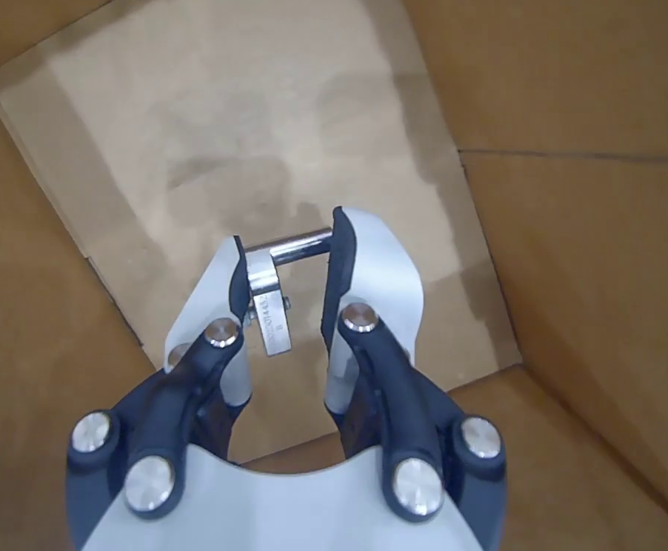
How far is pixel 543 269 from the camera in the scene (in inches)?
6.63

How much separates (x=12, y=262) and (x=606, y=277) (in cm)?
24.3

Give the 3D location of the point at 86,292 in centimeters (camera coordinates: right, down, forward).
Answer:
(-14.0, 1.0, 18.5)

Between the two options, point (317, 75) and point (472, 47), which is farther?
point (317, 75)

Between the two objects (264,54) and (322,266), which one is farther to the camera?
(322,266)

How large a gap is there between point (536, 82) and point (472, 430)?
0.354 feet

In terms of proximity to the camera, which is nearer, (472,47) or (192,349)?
(192,349)

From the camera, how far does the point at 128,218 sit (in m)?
0.187

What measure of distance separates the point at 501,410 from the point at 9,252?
0.274 metres

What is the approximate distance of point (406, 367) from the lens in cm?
8.3

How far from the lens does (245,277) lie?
0.109 m

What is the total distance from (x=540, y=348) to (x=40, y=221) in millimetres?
282

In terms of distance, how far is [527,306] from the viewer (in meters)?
0.201

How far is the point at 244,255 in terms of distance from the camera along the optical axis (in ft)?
0.373

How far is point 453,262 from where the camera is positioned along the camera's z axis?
0.707 ft

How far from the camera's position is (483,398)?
235 mm

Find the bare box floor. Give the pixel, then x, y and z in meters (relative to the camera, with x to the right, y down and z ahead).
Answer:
(221,100), at (-0.059, -0.090, 0.170)

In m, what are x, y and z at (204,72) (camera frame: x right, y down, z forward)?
(-0.067, -0.103, 0.164)
